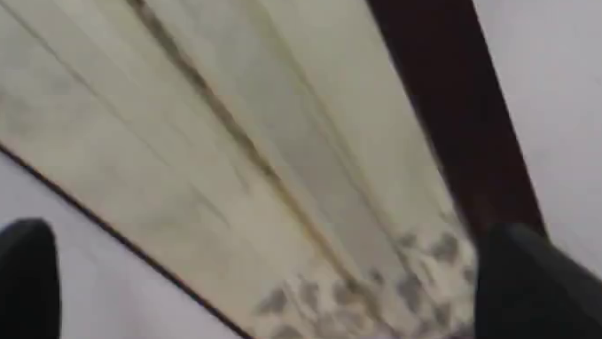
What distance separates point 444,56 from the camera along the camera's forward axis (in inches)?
6.54

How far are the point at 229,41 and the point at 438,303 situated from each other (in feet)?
0.242

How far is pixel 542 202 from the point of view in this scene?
178mm

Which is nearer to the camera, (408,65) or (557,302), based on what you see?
(557,302)

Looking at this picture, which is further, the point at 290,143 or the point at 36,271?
the point at 290,143

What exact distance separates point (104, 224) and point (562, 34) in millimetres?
104

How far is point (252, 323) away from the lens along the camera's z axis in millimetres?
180

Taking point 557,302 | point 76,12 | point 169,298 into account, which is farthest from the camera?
point 169,298

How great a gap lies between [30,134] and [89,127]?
0.012 m

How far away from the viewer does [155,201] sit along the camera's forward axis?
16.9cm

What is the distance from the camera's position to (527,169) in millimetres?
176

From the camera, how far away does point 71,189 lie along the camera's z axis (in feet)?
0.544

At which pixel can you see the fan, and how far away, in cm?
[190, 34], 15.9 cm

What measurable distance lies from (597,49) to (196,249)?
0.095 metres

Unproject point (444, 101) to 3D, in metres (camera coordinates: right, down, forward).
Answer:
(0.030, -0.014, 0.169)

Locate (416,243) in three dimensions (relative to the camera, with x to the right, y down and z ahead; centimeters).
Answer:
(2.5, 1.6, 17.7)

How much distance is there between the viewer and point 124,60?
159 millimetres

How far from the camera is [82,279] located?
6.79 inches
